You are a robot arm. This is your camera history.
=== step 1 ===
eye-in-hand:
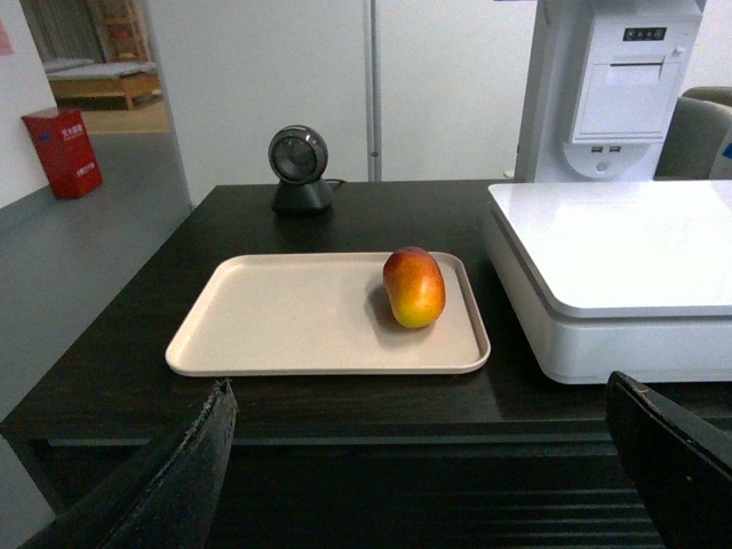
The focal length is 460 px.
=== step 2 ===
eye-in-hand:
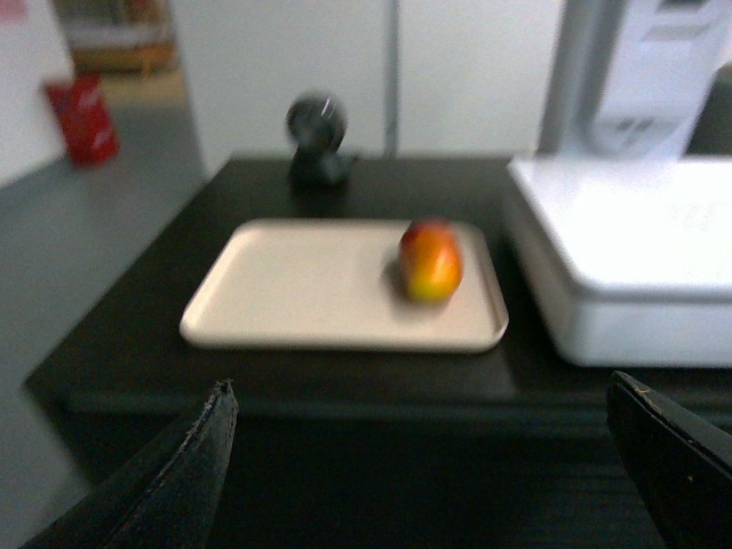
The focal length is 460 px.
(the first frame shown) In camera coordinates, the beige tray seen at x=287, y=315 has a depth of 0.492 m.
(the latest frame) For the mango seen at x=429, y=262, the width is 0.062 m.
